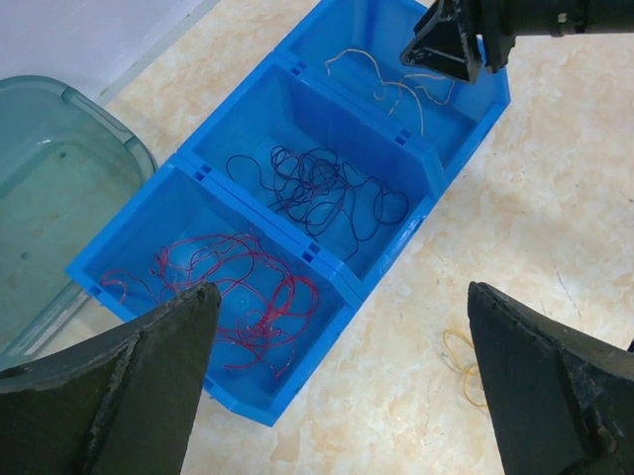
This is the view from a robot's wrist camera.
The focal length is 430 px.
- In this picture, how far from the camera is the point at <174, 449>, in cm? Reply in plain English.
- The range from the camera to the point at <174, 449> is 11.3 centimetres.
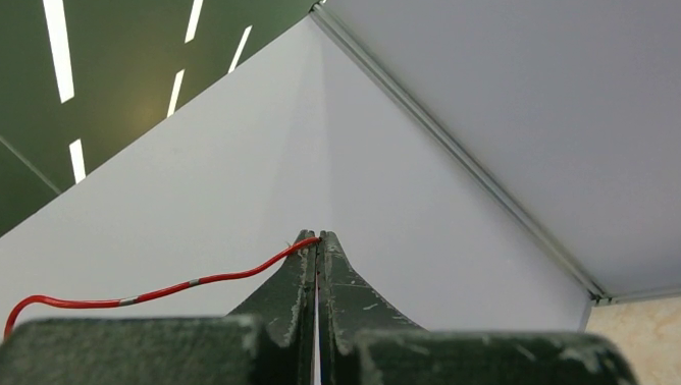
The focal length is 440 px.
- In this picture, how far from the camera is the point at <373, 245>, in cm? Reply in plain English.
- The range from the camera to the point at <373, 245> is 87.6 centimetres.
